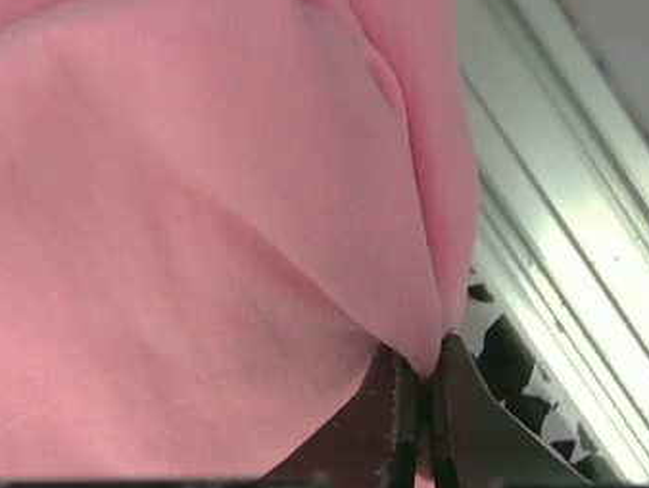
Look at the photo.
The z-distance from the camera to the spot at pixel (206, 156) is 14.1 centimetres.
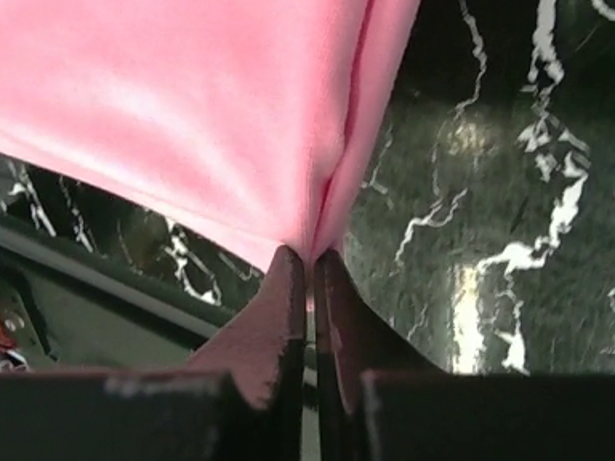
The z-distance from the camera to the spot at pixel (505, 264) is 19.5 centimetres.
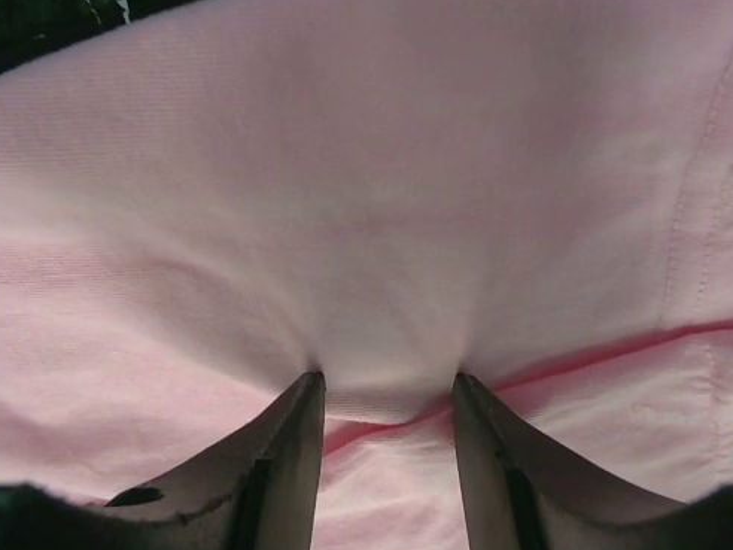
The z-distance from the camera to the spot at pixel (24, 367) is 14.8 centimetres.
